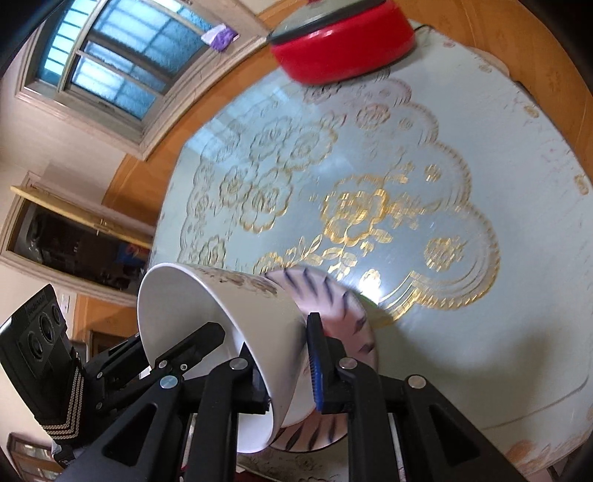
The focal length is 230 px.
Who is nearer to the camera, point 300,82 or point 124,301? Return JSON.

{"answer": "point 300,82"}

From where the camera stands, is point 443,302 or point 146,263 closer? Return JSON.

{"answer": "point 443,302"}

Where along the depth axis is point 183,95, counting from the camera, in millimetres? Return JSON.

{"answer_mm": 995}

